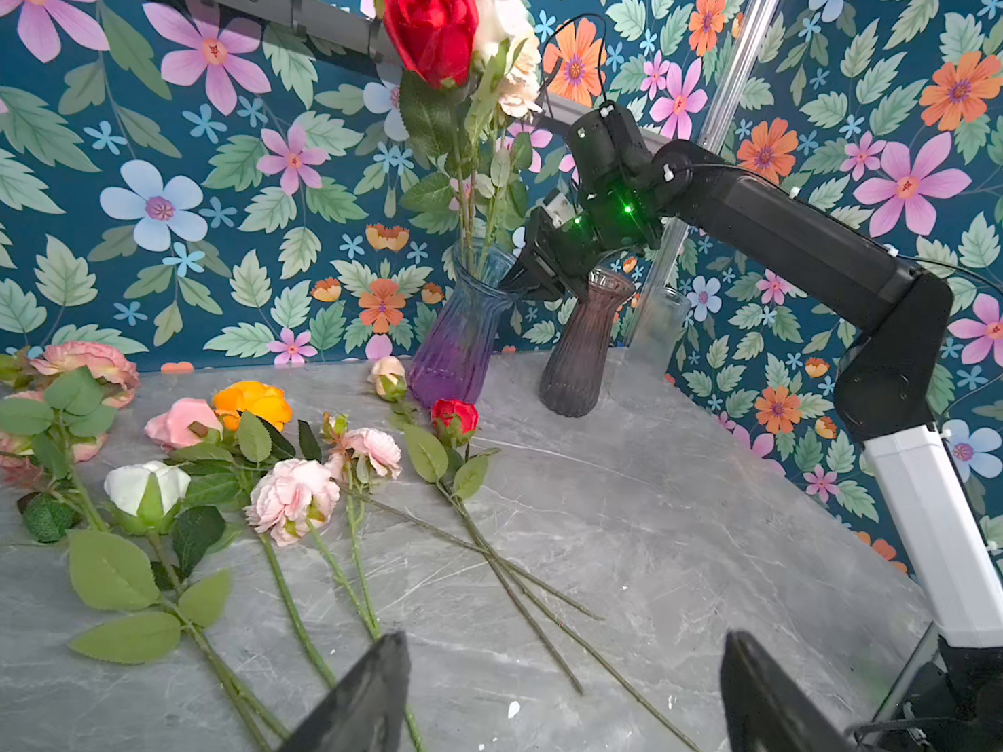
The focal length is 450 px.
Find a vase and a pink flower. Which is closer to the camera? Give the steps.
Vase: at (448, 367), depth ≈ 60.0 cm
Pink flower: at (910, 183), depth ≈ 68.7 cm
Depths: 60.0 < 68.7
Closer: vase
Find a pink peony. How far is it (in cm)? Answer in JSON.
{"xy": [168, 429], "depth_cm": 44.2}
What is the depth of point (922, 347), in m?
0.328
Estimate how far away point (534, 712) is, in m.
0.378
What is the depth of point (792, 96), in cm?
80.1
